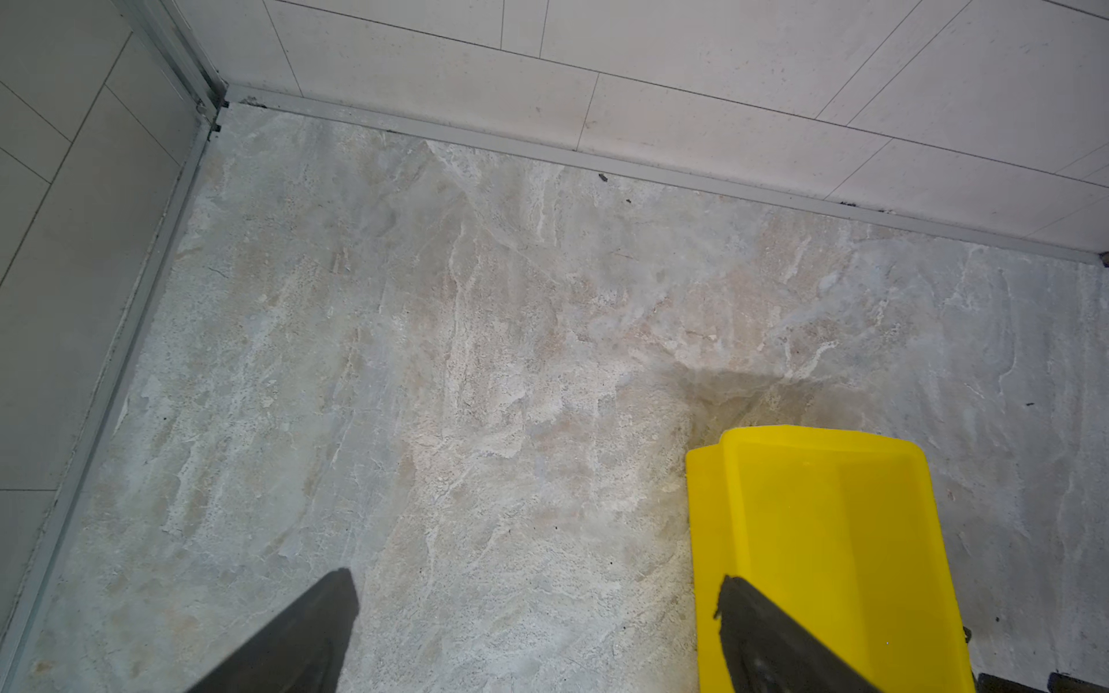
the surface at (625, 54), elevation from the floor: 9 centimetres
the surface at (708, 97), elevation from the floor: 7 centimetres
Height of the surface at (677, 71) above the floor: 9 centimetres
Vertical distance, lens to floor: 34 centimetres
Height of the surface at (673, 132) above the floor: 3 centimetres
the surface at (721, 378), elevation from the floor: 0 centimetres
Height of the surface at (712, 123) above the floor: 5 centimetres
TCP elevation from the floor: 24 centimetres
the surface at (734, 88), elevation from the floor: 8 centimetres
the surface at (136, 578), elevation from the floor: 0 centimetres
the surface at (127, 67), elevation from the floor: 3 centimetres
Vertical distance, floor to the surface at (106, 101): 3 centimetres
